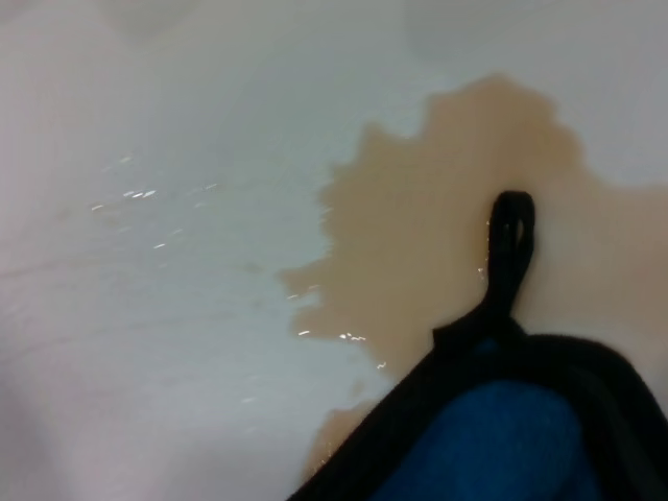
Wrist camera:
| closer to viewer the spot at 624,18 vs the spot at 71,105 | The spot at 624,18 |
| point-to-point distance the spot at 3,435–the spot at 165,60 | 16 cm |
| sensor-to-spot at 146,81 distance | 25 cm |
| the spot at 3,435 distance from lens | 24 cm |
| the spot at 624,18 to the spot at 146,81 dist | 18 cm |
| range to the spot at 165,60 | 25 cm |
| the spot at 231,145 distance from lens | 24 cm |
